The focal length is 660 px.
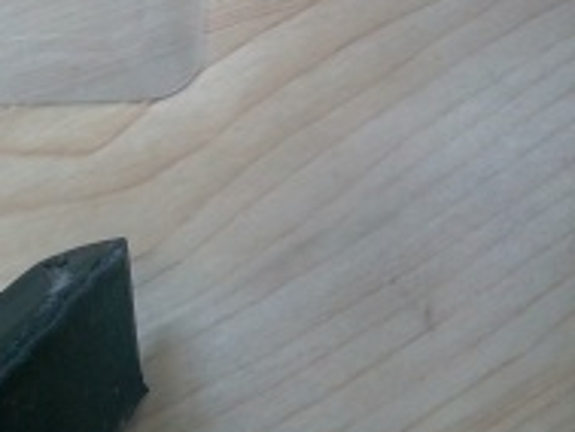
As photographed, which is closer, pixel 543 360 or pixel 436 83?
pixel 543 360

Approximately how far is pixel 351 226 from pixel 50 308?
56 millimetres

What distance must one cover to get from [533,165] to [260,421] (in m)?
0.07

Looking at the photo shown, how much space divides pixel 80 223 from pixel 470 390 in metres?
0.07

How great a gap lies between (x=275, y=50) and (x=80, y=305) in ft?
0.25

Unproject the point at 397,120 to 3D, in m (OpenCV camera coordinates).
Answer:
(0.021, -0.018, 0.125)

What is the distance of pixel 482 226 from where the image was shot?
113 mm

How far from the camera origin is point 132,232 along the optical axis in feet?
0.38

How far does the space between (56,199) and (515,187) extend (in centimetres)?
8.2

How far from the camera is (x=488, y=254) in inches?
4.34

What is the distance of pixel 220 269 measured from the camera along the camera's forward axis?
11.2 cm

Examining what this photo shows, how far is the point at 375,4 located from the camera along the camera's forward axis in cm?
14.1

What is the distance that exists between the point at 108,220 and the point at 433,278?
2.25 inches

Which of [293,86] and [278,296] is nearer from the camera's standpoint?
[278,296]

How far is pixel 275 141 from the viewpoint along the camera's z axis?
12.5 cm

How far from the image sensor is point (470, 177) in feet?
0.39

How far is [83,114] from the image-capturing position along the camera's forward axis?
0.429 feet

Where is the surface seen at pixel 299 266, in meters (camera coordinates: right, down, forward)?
(0.002, 0.009, 0.112)

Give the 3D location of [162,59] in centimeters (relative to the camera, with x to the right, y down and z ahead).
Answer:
(-2.4, -3.1, 13.6)

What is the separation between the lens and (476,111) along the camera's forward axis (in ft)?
0.41
